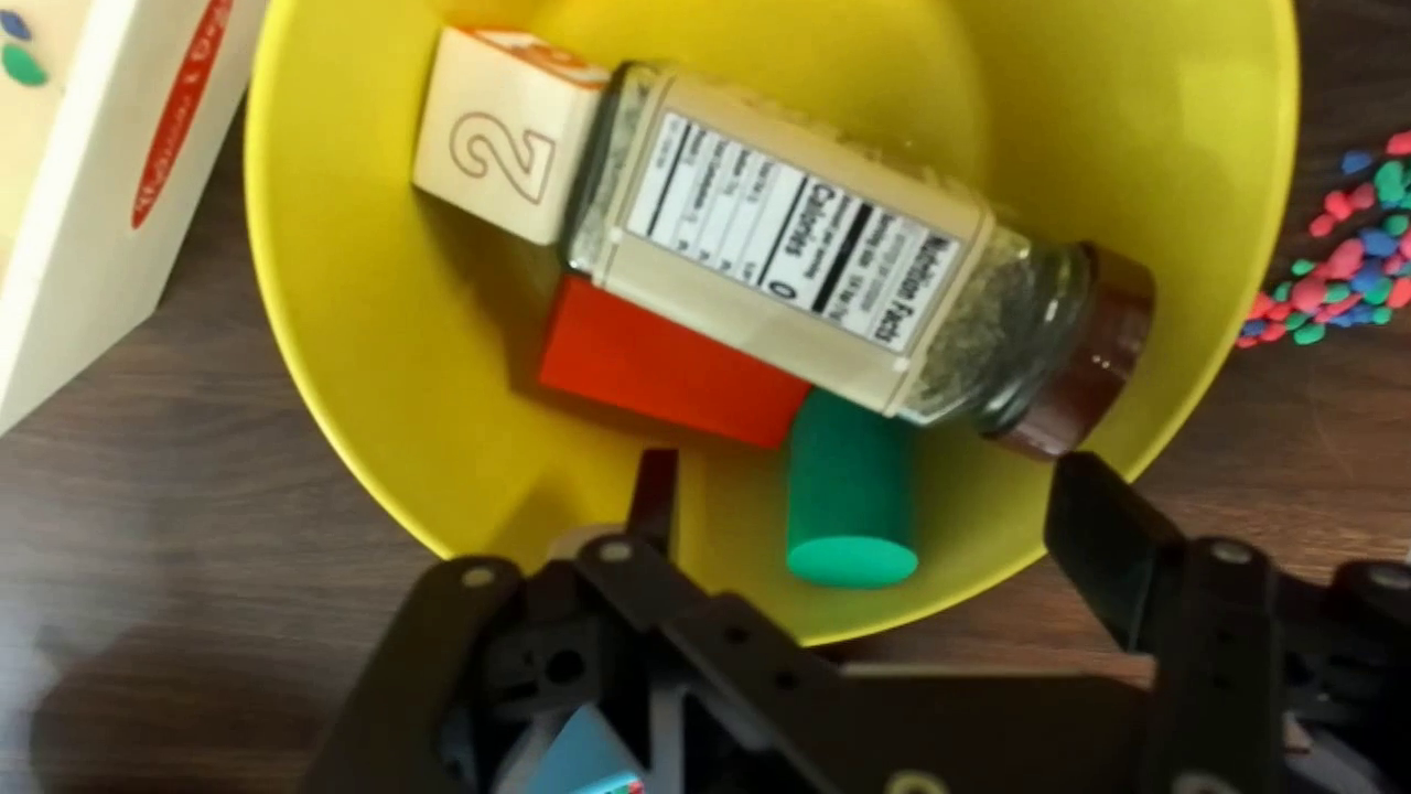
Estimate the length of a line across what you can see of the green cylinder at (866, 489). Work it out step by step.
Real size ≈ 2.9 cm
Edges: (787, 489), (914, 489)
Size in the image = 914 − 787 = 127 px
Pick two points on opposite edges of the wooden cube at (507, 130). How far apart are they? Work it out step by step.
Real size ≈ 3.1 cm
Edges: (426, 104), (580, 154)
Size in the image = √((580 − 426)² + (154 − 104)²) = 162 px
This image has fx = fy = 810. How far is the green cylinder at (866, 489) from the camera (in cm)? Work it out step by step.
Distance = focal length × real size / size in the image = 810 × 2.9 / 127 = 18.5 cm
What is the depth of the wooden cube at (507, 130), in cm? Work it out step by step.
Distance = focal length × real size / size in the image = 810 × 3.1 / 162 = 15.5 cm
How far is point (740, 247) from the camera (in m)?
0.151
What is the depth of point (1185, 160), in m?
0.159
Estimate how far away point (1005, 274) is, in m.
0.148
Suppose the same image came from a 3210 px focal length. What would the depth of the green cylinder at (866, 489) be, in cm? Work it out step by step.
Distance = focal length × real size / size in the image = 3210 × 2.9 / 127 = 73.3 cm
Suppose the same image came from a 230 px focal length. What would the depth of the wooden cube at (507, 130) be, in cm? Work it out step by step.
Distance = focal length × real size / size in the image = 230 × 3.1 / 162 = 4.4 cm
